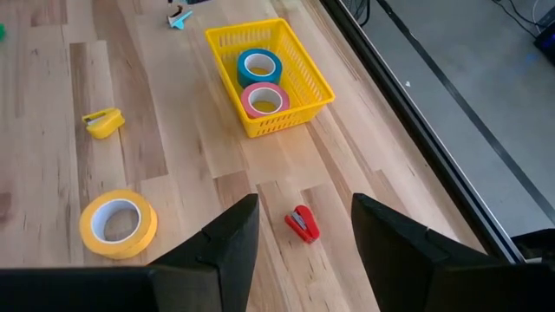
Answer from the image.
<question>Sweeping across the image from its left edge, which of the blue tape roll at (257,57) or the yellow stapler at (105,120) would the gripper draw level with first?</question>
<answer>the yellow stapler</answer>
<question>To find the yellow stapler at (105,120) in the image after spotting the pink tape roll at (263,91), should I look right or left?</question>
<answer>left</answer>
